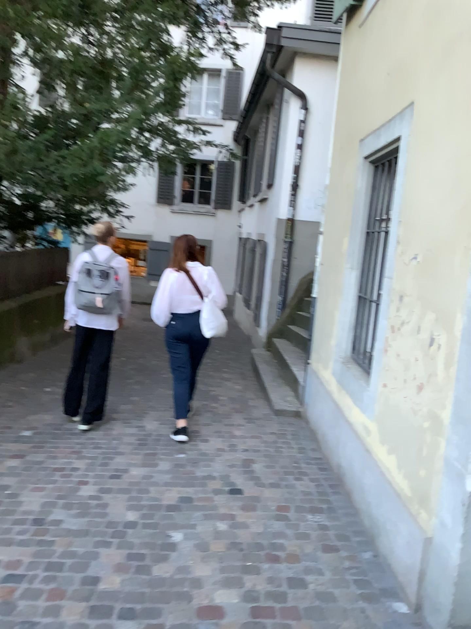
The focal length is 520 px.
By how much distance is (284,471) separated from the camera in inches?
141

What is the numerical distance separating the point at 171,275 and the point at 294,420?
1.75 meters

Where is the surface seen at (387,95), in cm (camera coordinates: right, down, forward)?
(89, -123, 305)

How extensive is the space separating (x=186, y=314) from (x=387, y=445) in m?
2.05

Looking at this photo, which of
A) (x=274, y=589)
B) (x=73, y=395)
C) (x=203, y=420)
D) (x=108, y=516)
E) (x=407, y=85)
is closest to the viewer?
(x=274, y=589)

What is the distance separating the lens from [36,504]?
300 centimetres

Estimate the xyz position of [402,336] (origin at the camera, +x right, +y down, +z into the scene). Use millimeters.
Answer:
(809, 140, 2520)

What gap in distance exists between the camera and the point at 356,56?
13.2ft

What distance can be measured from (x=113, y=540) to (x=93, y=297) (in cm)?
203

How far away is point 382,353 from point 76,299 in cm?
251

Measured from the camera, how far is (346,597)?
2279 millimetres

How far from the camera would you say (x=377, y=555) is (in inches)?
100

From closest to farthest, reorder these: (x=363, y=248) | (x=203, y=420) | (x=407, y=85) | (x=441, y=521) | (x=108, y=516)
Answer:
1. (x=441, y=521)
2. (x=407, y=85)
3. (x=108, y=516)
4. (x=363, y=248)
5. (x=203, y=420)

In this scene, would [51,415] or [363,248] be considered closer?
[363,248]

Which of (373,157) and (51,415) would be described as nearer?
(373,157)

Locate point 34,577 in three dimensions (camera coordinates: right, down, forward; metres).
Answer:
(-0.89, 1.20, 2.33)

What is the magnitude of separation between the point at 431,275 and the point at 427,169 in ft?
1.62

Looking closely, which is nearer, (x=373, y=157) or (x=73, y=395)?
(x=373, y=157)

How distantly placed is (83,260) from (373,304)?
2305 mm

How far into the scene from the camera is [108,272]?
4.26m

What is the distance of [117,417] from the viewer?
4.58 m

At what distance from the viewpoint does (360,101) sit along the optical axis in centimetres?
374

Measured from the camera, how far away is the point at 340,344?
12.6ft
